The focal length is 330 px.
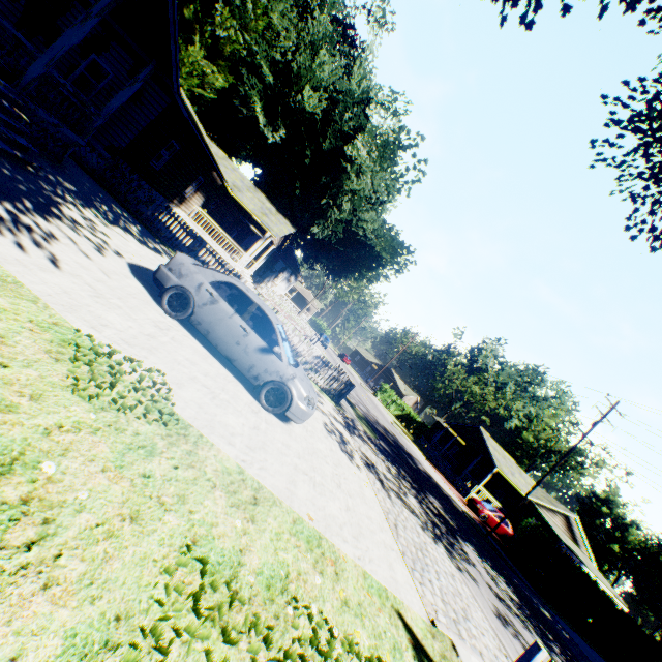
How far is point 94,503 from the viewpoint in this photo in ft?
8.52

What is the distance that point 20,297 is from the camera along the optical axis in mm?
3863

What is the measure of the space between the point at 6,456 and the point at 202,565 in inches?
68.9

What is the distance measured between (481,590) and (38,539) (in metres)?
11.7

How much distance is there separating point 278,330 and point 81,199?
23.3 ft

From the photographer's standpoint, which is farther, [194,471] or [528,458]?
[528,458]

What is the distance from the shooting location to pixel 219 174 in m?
19.6

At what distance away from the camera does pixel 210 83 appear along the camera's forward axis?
26266 millimetres

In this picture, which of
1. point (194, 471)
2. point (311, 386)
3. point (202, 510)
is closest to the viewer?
point (202, 510)

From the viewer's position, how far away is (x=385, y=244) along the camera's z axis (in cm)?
2998

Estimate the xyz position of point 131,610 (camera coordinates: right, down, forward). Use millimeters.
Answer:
(-1329, 1867, 2209)

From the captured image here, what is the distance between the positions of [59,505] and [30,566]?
0.46 m

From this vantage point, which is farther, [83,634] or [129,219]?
[129,219]

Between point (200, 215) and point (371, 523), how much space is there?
25.3 meters

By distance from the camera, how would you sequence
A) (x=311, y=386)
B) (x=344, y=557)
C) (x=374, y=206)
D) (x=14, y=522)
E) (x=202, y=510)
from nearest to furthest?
(x=14, y=522) → (x=202, y=510) → (x=344, y=557) → (x=311, y=386) → (x=374, y=206)

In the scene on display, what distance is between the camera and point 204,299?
24.0 feet

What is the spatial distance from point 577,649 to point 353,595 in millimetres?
17896

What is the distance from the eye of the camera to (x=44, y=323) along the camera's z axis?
12.6ft

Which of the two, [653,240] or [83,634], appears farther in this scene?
[653,240]

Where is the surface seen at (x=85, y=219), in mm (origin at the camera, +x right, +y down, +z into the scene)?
(-6030, -2729, 8125)

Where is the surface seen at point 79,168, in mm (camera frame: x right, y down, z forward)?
(-9571, -6191, 12578)

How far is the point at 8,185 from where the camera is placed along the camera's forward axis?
6137 millimetres

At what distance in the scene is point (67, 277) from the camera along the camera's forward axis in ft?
16.8
